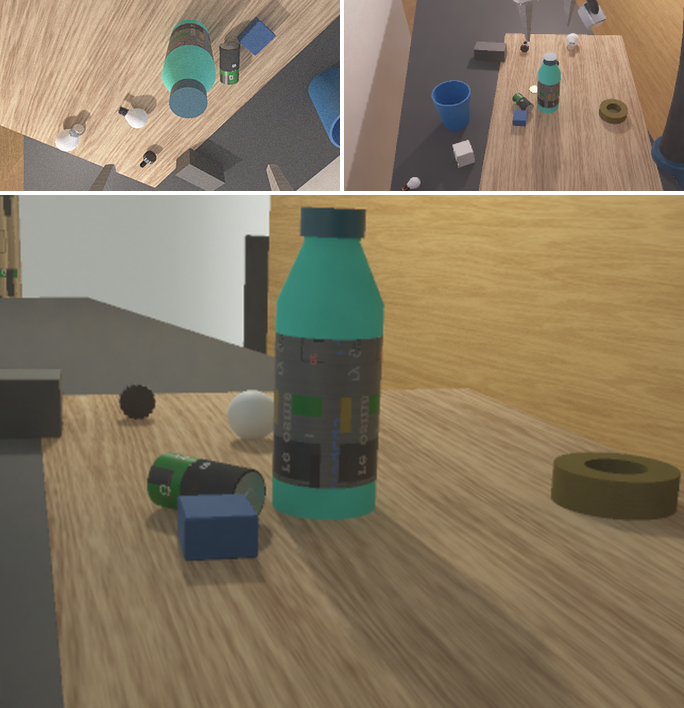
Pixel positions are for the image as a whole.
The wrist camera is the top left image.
- Determine if the end effector, advanced 38 centimeters along its pointing direction, would still be short of the battery. Write 1 for yes and 0 for no.
- 0
- Please report the distance between the fingertips and the bottle. A rough figure will do.
- About 8 centimeters from the bottle.
- How far is the block seen at (256,36) beyond where the jaws currently end, along the gripper axis? A rough figure will do.
- 18 centimeters in the pointing direction.
- side-to-side offset of the bolt from fingertips
A rough figure will do.
- Just about 7 centimeters left.
- What is the separation between the fingertips and the bulb seen at (134,116)? A rough figure will do.
- 21 centimeters in a straight line.
- With respect to the gripper, is the block seen at (256,36) located on the left or on the right?
- The block seen at (256,36)? right.
- How far must the arm move sideways so the gripper is aligned with the battery? A rough figure will do.
- About 5 centimeters right.
